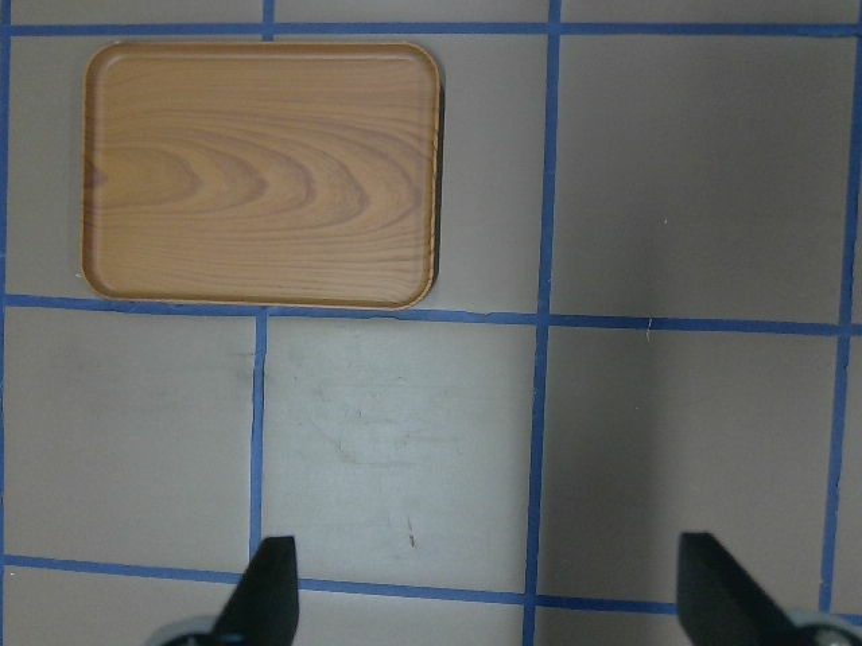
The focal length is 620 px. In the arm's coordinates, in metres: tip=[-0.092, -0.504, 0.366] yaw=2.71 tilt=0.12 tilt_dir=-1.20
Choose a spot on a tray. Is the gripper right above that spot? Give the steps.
Tray: pixel (259, 171)
Where the gripper would land: (487, 382)
Gap right in the picture ≈ -0.192 m
Gap up in the picture ≈ 0.182 m
Picture right, in the arm's axes = (cos(yaw), sin(yaw)) = (cos(2.71), sin(2.71)) = (-0.908, 0.418)
Picture up, in the arm's axes = (-sin(yaw), cos(yaw)) = (-0.418, -0.908)
Move = gap right · picture right + gap up · picture up = -0.192 · (-0.908, 0.418) + 0.182 · (-0.418, -0.908) = (0.098, -0.246) m
Target = tip + move = (-0.092, -0.504) + (0.098, -0.246) = (0.006, -0.750) m
Distance to move = √(0.098² + (-0.246)²) = 0.265 m
Lined up (within 0.02 m)? 0.265 ≥ 0.02, so no
